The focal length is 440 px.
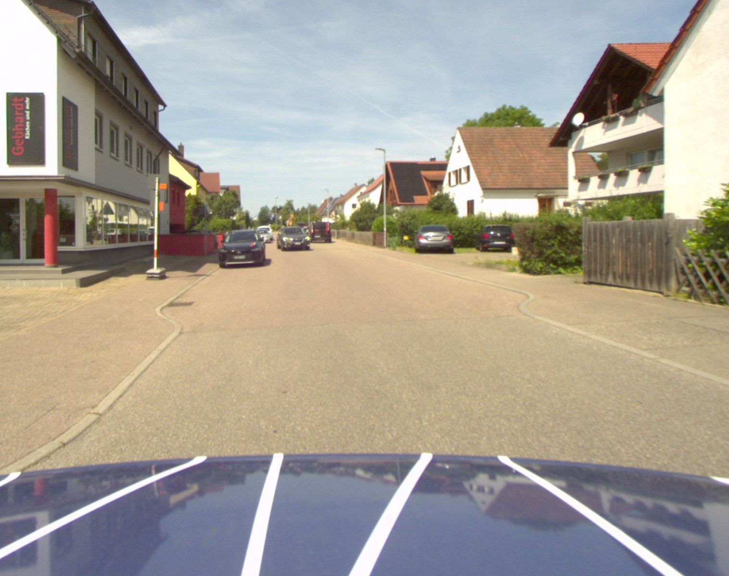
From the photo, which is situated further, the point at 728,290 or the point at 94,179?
the point at 94,179

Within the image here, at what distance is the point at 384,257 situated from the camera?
22.3m

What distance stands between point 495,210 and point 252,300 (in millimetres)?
26755

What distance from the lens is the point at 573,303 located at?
9359mm

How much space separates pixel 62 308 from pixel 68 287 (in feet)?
5.98

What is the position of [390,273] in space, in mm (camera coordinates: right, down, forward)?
(702, -572, 15639)

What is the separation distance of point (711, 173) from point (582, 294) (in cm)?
337

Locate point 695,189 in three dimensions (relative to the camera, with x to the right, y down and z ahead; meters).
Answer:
(6.66, -2.14, 10.50)

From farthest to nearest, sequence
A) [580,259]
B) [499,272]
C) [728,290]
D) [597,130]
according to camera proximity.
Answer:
[597,130] > [499,272] > [580,259] > [728,290]

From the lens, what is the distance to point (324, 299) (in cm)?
1023

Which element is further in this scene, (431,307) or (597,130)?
(597,130)

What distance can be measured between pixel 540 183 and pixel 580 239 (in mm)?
23339

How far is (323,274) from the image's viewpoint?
1519cm

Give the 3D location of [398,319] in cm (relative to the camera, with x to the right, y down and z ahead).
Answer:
(49, 52, 807)

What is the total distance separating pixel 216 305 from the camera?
949 centimetres

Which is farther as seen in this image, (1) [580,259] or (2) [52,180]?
(1) [580,259]

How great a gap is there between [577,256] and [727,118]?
166 inches

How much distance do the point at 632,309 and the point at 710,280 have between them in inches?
45.5

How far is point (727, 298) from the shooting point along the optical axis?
26.6ft

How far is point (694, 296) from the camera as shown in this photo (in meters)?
8.45

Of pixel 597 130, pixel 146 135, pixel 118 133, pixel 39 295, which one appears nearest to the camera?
pixel 39 295

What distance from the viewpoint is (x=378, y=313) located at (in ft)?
28.3

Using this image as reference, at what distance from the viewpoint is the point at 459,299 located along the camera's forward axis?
10.2 metres
